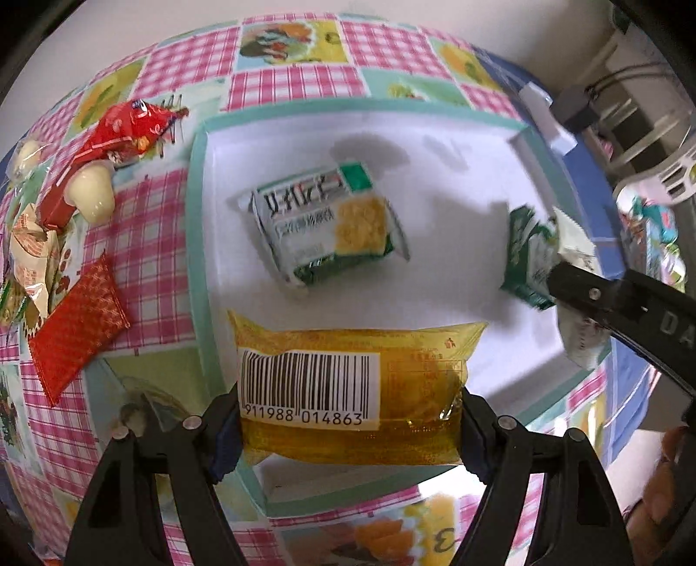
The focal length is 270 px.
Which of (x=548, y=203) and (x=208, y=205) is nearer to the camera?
(x=208, y=205)

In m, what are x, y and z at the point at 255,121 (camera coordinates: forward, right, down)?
(0.142, -0.061, -0.118)

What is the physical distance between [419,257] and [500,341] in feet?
0.264

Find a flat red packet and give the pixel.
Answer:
[78, 331]

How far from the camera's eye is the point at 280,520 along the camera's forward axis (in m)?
0.118

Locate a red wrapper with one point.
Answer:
(126, 131)

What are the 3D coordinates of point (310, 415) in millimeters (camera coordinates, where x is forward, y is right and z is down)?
(79, -12, 37)

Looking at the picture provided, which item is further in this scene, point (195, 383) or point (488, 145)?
point (488, 145)

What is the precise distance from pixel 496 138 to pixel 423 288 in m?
0.177

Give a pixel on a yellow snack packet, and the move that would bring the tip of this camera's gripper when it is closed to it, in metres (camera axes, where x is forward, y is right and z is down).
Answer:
(418, 370), offset (-0.046, 0.024, -0.011)

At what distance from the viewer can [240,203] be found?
14.8cm

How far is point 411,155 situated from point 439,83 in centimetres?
14.6

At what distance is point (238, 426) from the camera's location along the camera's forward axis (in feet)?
0.261

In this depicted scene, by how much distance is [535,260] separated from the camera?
0.470 ft

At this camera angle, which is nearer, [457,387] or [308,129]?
[457,387]

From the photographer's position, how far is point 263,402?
0.266 ft

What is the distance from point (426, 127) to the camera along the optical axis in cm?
18.2

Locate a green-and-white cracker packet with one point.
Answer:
[326,227]

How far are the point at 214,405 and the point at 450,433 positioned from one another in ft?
0.274

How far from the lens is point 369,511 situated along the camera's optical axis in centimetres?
12.7

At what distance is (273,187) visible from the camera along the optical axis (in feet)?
0.408
